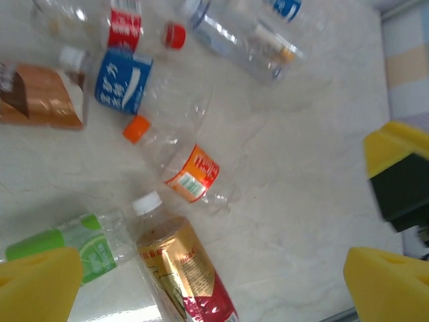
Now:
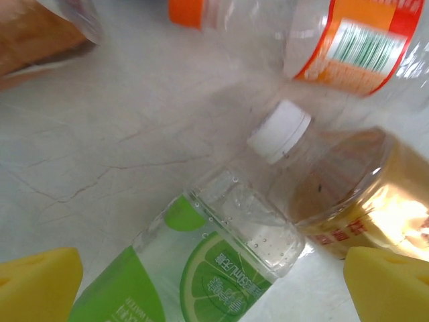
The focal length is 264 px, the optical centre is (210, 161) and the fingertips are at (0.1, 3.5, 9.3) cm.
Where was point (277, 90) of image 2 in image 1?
[156, 182]
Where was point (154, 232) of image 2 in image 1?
[74, 225]
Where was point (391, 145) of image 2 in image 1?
[186, 224]
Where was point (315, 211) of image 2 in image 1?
[146, 241]
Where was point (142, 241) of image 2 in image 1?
[64, 227]
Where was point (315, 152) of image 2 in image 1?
[157, 217]
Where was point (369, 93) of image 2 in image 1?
[190, 202]
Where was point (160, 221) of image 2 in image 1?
[78, 221]
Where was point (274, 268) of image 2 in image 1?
[120, 258]
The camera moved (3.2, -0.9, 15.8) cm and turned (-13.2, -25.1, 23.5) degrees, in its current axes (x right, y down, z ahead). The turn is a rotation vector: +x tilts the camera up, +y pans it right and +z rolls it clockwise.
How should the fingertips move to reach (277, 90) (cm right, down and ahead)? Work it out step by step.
In image 1: (156, 182)
Lens distortion: small
With the camera's turn undone = (156, 182) rotated by (13.2, 25.1, -23.5) degrees = (271, 117)
Shift in y = 117 - 90 = 27 px
Pixels from centre = 117 - 161 = -44 px
Depth = (focal length * move down - pixels from centre * move ahead) / shift = (264 * (-0.9) - (-44) * 15.8) / 27 = (-237.6 - (-695.2)) / 27 = 457.6 / 27 = 16.9 cm
Right of the camera = (x - centre x) * depth / focal length = (277 - 210) * 16.9 / 264 = 4.3 cm
Down from the camera = (y - centre y) * depth / focal length = (90 - 161) * 16.9 / 264 = -4.5 cm
Offset = (right, down, depth) - fingertips = (4.3, -4.5, 16.9) - (0.1, 3.5, 9.3) = (4.2, -8.0, 7.6) cm
Would closing now pinch that exact spot? no
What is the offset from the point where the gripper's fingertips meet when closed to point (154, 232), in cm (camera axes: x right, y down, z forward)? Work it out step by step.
In image 1: (74, 225)
Lens distortion: small
With the camera's turn undone = (74, 225) rotated by (13.2, 25.1, -23.5) degrees = (220, 181)
Shift in x = 220 - 154 = 66 px
Pixels from centre = 220 - 210 = 10 px
Depth = (focal length * move right - pixels from centre * move ahead) / shift = (264 * 3.2 - 10 * 15.8) / 66 = (844.8 - 158) / 66 = 686.8 / 66 = 10.4 cm
Right of the camera = (x - centre x) * depth / focal length = (154 - 210) * 10.4 / 264 = -2.2 cm
Down from the camera = (y - centre y) * depth / focal length = (232 - 161) * 10.4 / 264 = 2.8 cm
Offset = (right, down, depth) - fingertips = (-2.2, 2.8, 10.4) - (0.1, 3.5, 9.3) = (-2.3, -0.7, 1.1) cm
Would closing now pinch that exact spot? maybe
